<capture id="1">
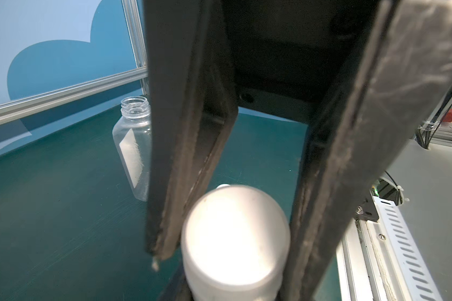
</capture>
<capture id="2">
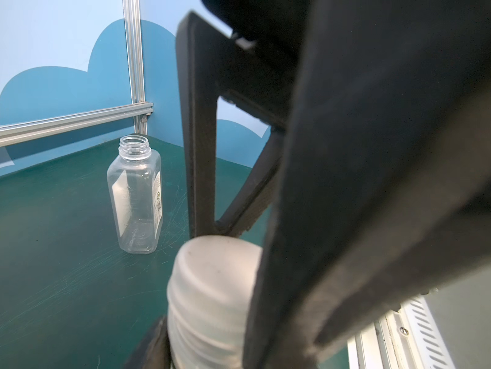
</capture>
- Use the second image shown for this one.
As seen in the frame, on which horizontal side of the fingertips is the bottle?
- Left
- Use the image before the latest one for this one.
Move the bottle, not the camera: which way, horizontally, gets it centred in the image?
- Right
